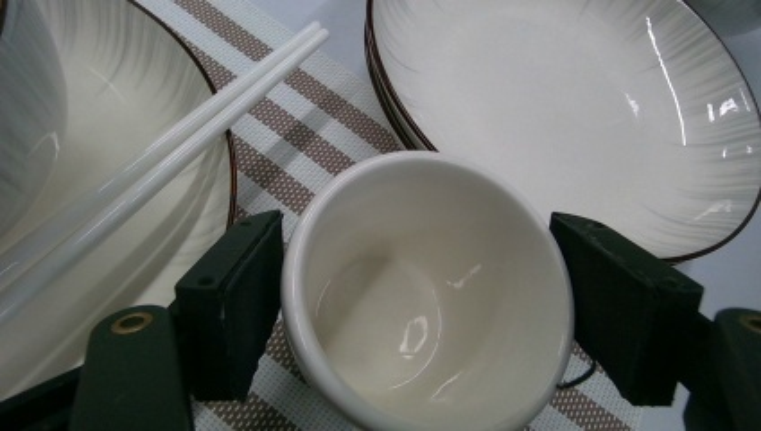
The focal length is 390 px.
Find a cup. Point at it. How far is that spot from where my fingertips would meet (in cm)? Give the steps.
Where the fingertips would meet: pixel (413, 241), depth ≈ 11.4 cm
Cup: pixel (429, 291), depth ≈ 11.4 cm
Forward = object depth − fingertip depth = 11.4 − 11.4 = 0.0 cm
Right of the fingertips ≈ 0.5 cm
Down from the fingertips ≈ 1.5 cm
Total distance = √(forward² + right² + down²) = √(0.0² + 0.5² + 1.5²) = 1.6 cm
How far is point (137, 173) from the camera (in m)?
0.11
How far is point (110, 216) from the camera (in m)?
0.10
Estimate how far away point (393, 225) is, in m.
0.11
